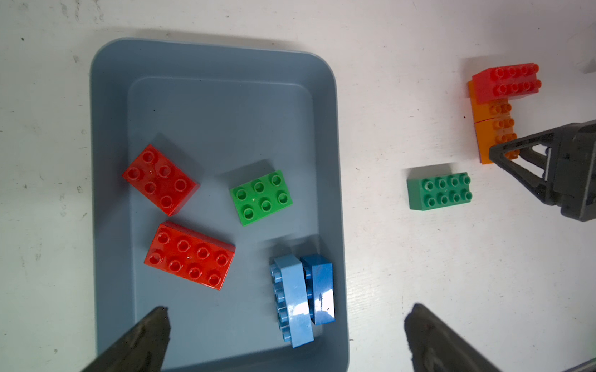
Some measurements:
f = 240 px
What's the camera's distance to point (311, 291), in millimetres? Roughly 211 millimetres
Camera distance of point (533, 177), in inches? Roughly 9.6 inches
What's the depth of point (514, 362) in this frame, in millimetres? Roughly 310 millimetres
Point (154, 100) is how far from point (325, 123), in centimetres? Roughly 15.3 centimetres
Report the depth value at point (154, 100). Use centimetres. Roughly 20.6 centimetres
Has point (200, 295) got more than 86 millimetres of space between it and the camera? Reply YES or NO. YES
